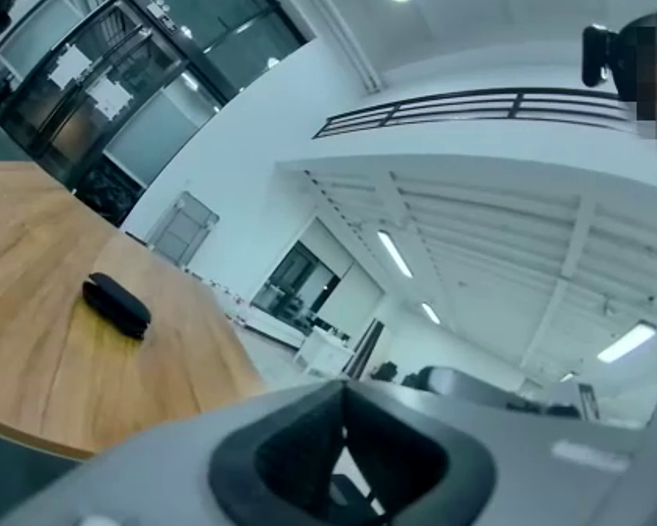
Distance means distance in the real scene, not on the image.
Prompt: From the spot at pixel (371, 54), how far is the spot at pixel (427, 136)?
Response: 293.5 centimeters

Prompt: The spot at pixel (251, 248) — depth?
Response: 355.8 centimeters

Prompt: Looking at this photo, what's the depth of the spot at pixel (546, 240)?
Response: 152.4 centimeters

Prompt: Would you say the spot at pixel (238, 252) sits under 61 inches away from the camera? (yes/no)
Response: no

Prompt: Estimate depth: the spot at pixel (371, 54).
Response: 317.1 centimeters

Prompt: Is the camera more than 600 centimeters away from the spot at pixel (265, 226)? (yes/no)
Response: no

